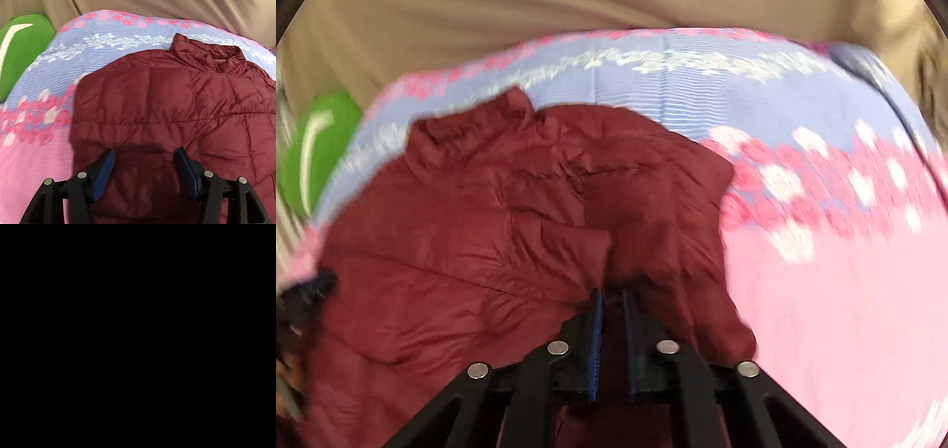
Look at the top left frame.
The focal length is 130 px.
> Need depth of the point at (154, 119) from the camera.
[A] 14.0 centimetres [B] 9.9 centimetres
[A] 14.0 centimetres
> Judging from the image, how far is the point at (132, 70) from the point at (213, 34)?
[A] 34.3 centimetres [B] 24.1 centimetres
[A] 34.3 centimetres
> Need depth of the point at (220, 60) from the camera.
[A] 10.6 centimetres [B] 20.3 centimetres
[B] 20.3 centimetres
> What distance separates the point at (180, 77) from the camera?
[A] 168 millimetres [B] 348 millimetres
[A] 168 millimetres
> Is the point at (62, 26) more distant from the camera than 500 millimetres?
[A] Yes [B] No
[B] No
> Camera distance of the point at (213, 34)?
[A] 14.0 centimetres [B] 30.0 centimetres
[B] 30.0 centimetres
